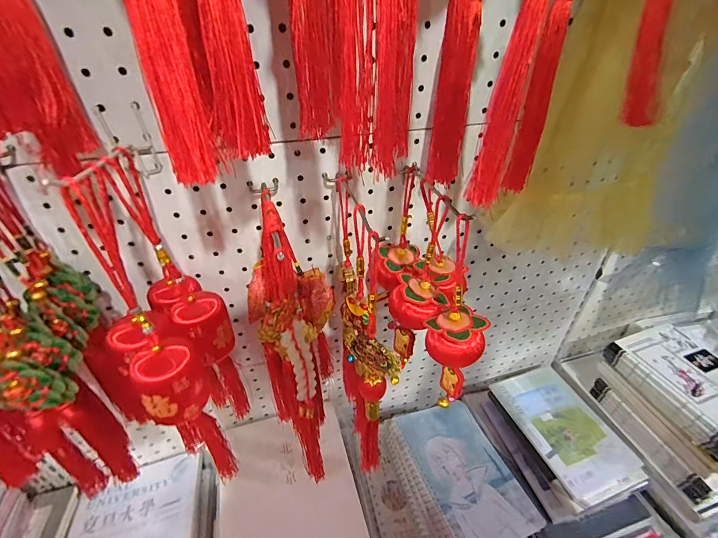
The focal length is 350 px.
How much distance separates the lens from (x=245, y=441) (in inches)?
20.86

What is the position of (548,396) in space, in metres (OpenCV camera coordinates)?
(0.347, 0.234, 0.638)

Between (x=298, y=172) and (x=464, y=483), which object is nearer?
(x=298, y=172)

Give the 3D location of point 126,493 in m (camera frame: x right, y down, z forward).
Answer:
(-0.347, 0.336, 0.522)

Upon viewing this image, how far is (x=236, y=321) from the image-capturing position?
1.426 feet

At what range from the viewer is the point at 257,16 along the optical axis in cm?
26.9

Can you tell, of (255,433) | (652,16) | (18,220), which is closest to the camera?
(652,16)

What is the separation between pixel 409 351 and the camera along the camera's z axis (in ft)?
1.283

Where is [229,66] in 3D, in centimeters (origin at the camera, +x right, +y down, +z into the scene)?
(-6.4, -10.1, 17.3)

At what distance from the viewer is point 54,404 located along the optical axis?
0.280m

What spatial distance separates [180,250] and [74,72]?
0.167m

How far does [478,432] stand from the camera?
0.576m

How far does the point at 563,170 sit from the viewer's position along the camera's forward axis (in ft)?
1.409

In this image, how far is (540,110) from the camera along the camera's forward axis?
271 mm

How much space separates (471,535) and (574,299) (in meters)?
0.405

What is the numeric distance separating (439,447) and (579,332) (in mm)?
375

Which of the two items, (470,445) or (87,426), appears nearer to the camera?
(87,426)

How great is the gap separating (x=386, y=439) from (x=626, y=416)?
1.350 feet

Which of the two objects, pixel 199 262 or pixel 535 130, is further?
pixel 199 262

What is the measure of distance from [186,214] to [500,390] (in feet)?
1.926

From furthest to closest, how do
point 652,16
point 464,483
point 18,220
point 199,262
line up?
point 464,483 > point 199,262 > point 18,220 > point 652,16

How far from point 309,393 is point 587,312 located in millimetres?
568

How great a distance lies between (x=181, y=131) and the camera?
0.172 meters
